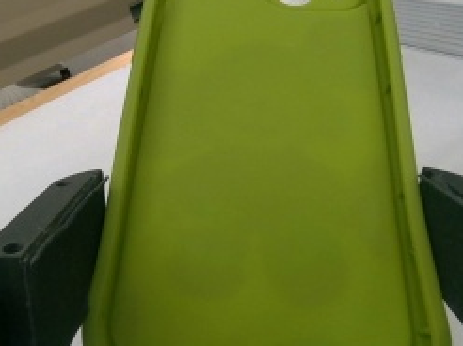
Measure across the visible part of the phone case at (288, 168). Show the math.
True span ≈ 6.7 cm
Endpoints: (113, 168), (415, 168)
Span in pixels = 415 − 113 = 302 px
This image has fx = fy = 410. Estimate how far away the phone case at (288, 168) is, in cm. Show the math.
Distance = focal length × true span ÷ span in pixels = 410 × 6.7 ÷ 302 = 9.1 cm
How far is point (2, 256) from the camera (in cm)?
5.9
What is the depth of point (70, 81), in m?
0.499
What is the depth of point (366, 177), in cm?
9.5
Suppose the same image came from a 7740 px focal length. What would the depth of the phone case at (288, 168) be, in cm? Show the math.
Distance = focal length × true span ÷ span in pixels = 7740 × 6.7 ÷ 302 = 171.7 cm
